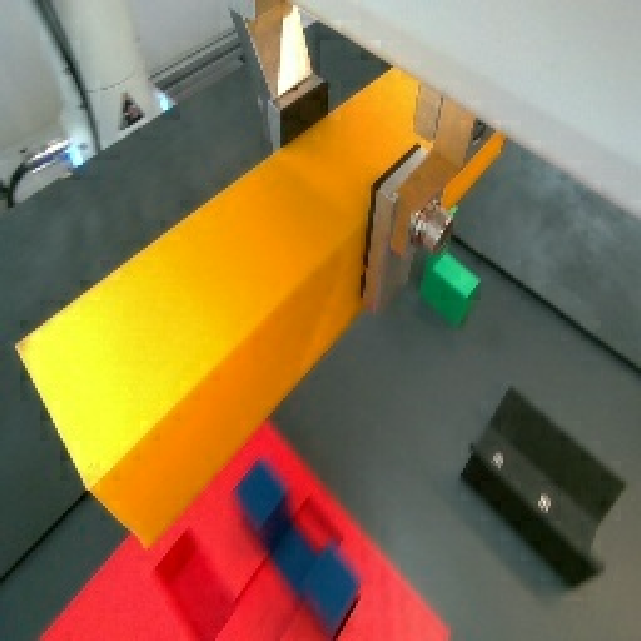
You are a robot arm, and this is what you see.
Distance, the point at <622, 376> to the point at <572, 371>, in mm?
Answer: 59 mm
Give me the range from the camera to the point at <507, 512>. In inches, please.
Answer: 14.8 in
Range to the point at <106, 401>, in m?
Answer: 0.094 m
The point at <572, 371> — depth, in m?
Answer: 0.469 m
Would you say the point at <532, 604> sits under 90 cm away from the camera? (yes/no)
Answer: Yes
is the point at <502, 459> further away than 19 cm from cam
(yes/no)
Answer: Yes
